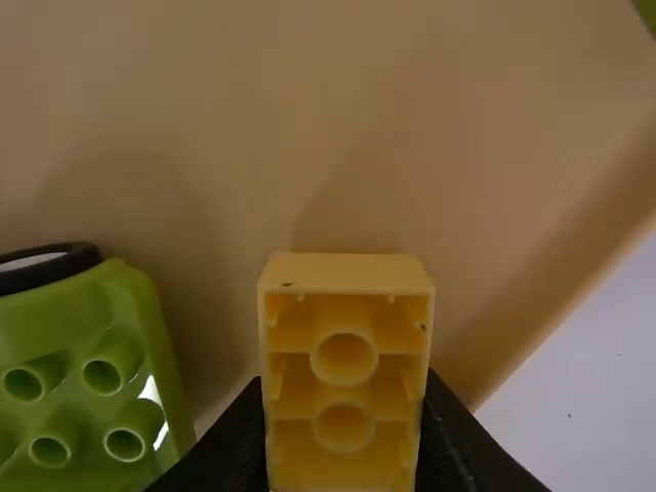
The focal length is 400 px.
[request] What is the depth value of pixel column 383, row 271? Round it. Tell me briefly.
[reply] Maybe 8 cm.
[request] What is the depth value of pixel column 374, row 71? Round it. Tell me briefly.
[reply] Maybe 8 cm.
[request] What is the depth value of pixel column 93, row 213? Round it. Tell me briefly.
[reply] Maybe 9 cm.
[request] What is the depth value of pixel column 106, row 386? Round it. Tell me briefly.
[reply] Maybe 8 cm.
[request] What is the depth value of pixel column 220, row 421? Round it. Tell me briefly.
[reply] Maybe 7 cm.
[request] What is the depth value of pixel column 532, row 337? Round it. Tell me briefly.
[reply] Maybe 9 cm.
[request] depth from camera for pixel column 362, row 213
Round it. Tell me briefly.
[reply] Depth: 9 cm.
